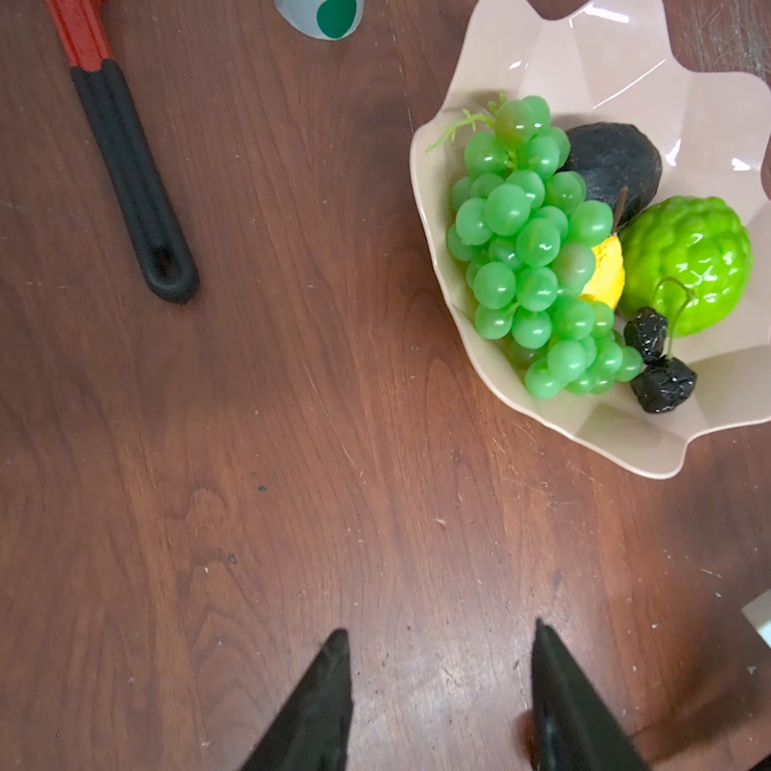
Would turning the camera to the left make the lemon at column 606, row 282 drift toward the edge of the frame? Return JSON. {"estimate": "yes"}
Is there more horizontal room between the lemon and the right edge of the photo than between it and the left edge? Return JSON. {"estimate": "no"}
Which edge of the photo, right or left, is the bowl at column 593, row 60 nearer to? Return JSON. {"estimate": "right"}
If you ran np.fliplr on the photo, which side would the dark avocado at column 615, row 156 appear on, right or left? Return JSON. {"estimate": "left"}
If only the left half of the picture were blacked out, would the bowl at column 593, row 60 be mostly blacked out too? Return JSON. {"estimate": "no"}
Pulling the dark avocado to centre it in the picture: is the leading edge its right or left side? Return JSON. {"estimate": "left"}
